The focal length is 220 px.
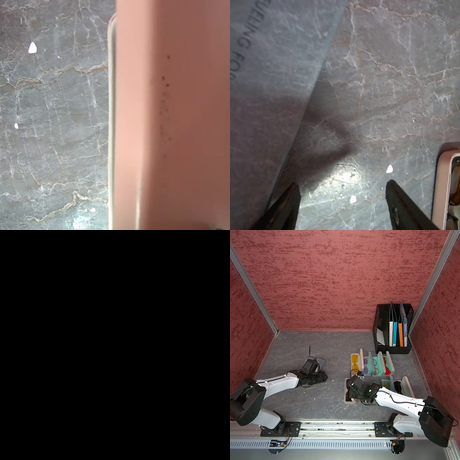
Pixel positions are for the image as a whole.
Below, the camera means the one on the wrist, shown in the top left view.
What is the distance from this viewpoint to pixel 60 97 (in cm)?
18.9

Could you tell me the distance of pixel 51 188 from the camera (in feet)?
0.656

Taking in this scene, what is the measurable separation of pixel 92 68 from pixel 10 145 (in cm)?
10.6

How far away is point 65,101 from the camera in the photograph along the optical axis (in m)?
0.187

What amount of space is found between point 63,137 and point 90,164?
0.030 metres

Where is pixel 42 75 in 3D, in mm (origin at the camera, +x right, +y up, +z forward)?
(-55, 29, 198)

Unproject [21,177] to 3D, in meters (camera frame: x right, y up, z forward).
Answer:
(-0.077, -0.050, 0.218)

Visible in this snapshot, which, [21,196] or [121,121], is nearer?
[121,121]

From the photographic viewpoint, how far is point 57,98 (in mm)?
191

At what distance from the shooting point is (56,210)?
19.9cm

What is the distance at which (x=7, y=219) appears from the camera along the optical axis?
0.758 ft

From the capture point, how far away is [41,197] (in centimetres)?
20.6

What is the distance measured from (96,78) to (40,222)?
126 millimetres

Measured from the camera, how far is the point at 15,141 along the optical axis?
0.219m

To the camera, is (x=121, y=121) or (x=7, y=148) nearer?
(x=121, y=121)

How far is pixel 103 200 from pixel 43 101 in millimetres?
88
